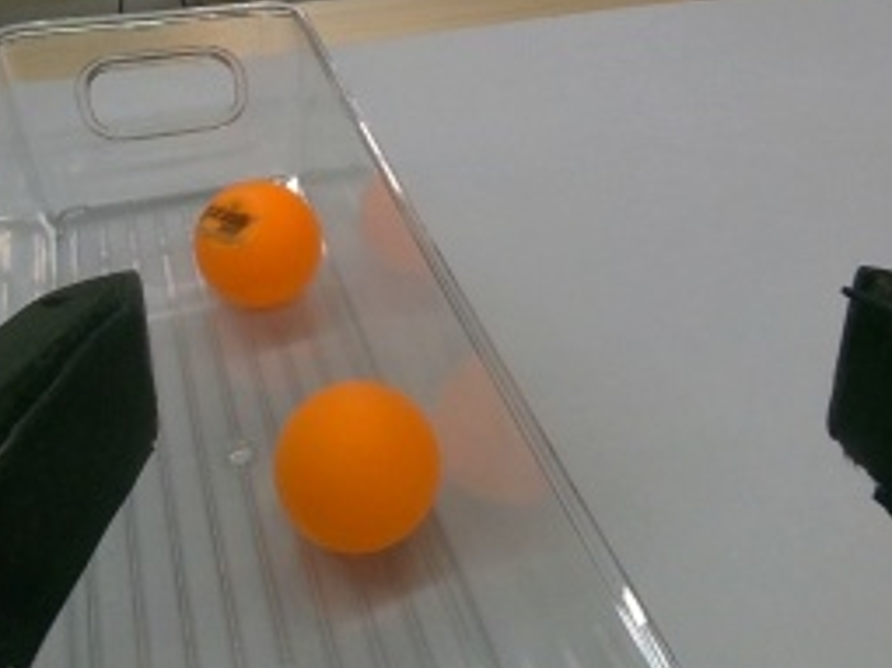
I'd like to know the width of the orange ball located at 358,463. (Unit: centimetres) 3.9
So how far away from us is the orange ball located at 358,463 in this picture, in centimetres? 17.5
